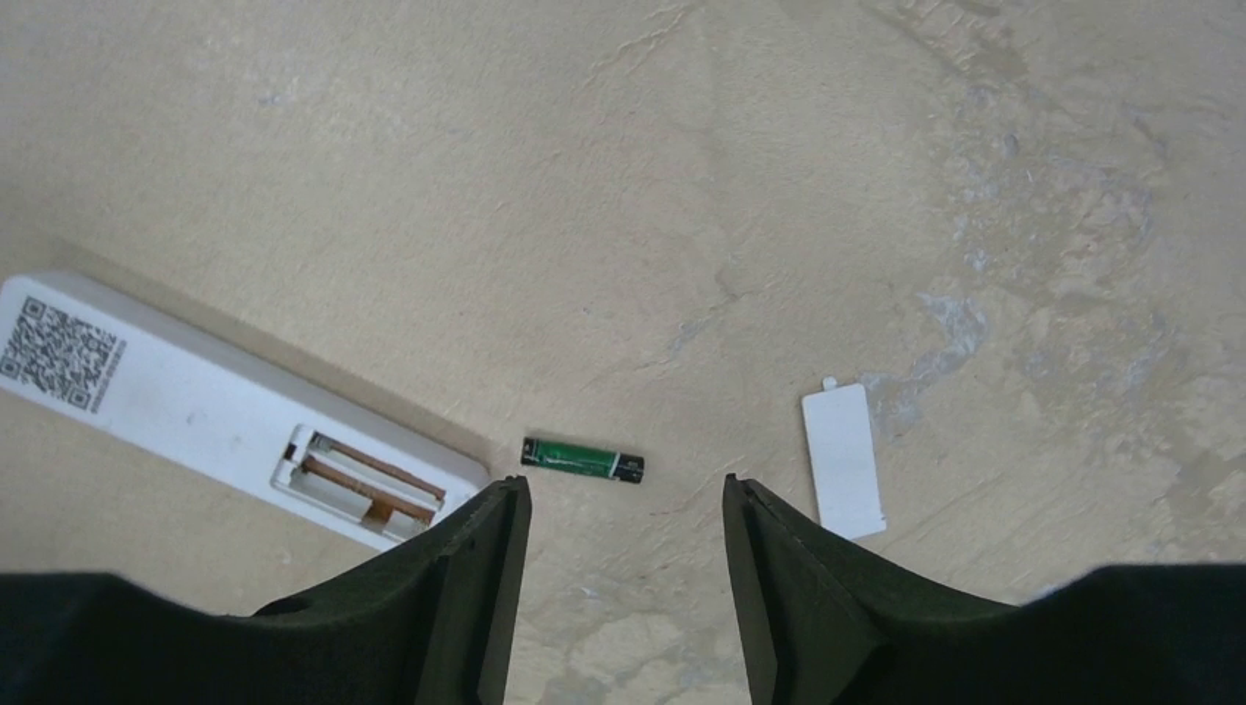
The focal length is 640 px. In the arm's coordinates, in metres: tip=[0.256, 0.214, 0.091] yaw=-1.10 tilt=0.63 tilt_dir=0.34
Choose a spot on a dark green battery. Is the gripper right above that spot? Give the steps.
Dark green battery: pixel (560, 456)
Where the gripper would land: (608, 393)
Gap right in the image ~ -0.017 m
Gap up in the image ~ -0.022 m
Image right, in the arm's axes = (cos(yaw), sin(yaw)) = (cos(-1.10), sin(-1.10)) = (0.454, -0.891)
Image up, in the arm's axes = (-sin(yaw), cos(yaw)) = (0.891, 0.454)
Move = gap right * image right + gap up * image up = -0.017 * (0.454, -0.891) + (-0.022) * (0.891, 0.454) = (-0.027, 0.005) m
New position = tip + move = (0.256, 0.214) + (-0.027, 0.005) = (0.229, 0.219) m
Length of the move = sqrt((-0.027)**2 + 0.005**2) = 0.027 m
Lined up (within 0.02 m)? 0.027 >= 0.02, so no
